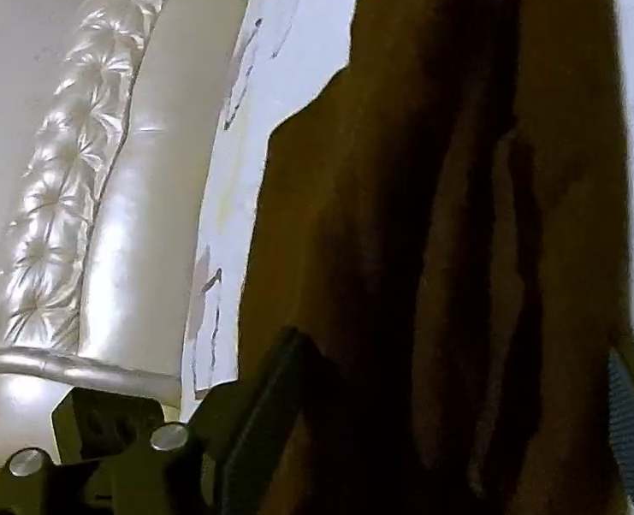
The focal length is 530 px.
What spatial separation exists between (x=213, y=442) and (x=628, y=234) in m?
0.10

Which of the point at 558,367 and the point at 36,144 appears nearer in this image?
the point at 558,367

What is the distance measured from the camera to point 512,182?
0.12 meters

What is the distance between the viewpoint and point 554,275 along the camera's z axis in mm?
108

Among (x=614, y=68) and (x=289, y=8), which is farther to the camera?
(x=289, y=8)

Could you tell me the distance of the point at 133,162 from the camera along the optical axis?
1255 mm

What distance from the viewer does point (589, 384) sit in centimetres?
9.8

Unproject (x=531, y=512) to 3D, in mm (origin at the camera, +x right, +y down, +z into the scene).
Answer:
(43, 58, 100)

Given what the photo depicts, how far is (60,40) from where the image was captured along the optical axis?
1517 millimetres

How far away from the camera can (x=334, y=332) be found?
127 mm

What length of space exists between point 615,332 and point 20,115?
68.76 inches

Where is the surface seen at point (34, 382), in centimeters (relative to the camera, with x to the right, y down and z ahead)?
(-66.6, 29.4, 106.9)

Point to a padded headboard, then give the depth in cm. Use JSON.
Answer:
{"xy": [108, 161], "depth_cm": 125.9}

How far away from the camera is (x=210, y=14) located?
1.38 m

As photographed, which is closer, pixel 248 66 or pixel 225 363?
pixel 225 363

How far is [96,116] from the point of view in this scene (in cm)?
130.3

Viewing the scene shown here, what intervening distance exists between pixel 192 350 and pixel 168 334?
6.52 inches
